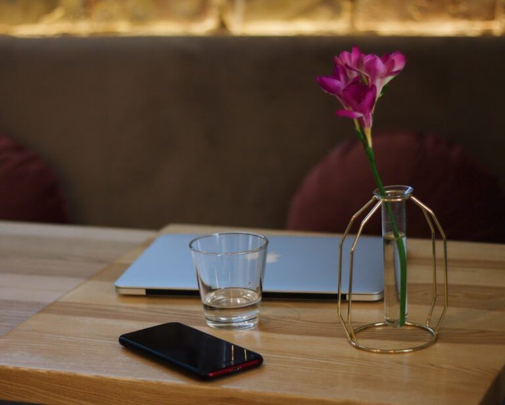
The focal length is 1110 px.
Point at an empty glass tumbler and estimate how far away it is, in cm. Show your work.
Location: (230, 277)
Edges: (227, 232), (233, 328)
Size in the image = √((233 - 227)² + (328 - 232)²) = 96 px
Physical size ≈ 9.8 cm
Distance from the camera = focal length × physical size / size in the image = 1110 × 9.8 / 96 = 113.3 cm
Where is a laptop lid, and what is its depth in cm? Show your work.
Location: (281, 269)
Edges: (117, 279), (381, 267)
Size in the image = √((381 - 117)² + (279 - 267)²) = 264 px
Physical size ≈ 30.7 cm
Distance from the camera = focal length × physical size / size in the image = 1110 × 30.7 / 264 = 129.1 cm
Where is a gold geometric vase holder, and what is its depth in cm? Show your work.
Location: (429, 320)
Edges: (389, 351), (394, 197)
Size in the image = √((394 - 389)² + (351 - 197)²) = 154 px
Physical size ≈ 15.2 cm
Distance from the camera = focal length × physical size / size in the image = 1110 × 15.2 / 154 = 109.6 cm
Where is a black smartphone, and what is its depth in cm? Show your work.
Location: (191, 350)
Edges: (121, 335), (260, 364)
Size in the image = √((260 - 121)² + (364 - 335)²) = 142 px
Physical size ≈ 13.6 cm
Distance from the camera = focal length × physical size / size in the image = 1110 × 13.6 / 142 = 106.3 cm
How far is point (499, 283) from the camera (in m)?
1.25
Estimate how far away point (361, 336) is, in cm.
110.0
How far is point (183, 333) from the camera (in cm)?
110.7
